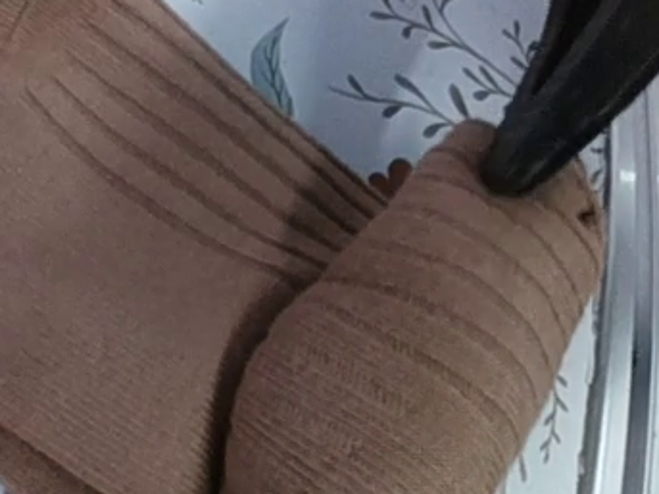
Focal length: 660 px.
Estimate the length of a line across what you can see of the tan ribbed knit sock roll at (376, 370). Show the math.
Physical size ~ 3.6 cm
Edge pixels: (276, 322), (521, 441)
Size in pixels = sqrt((521 - 276)**2 + (441 - 322)**2) = 272 px
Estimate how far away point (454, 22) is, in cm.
17.7
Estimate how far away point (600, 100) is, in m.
0.083
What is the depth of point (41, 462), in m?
0.077
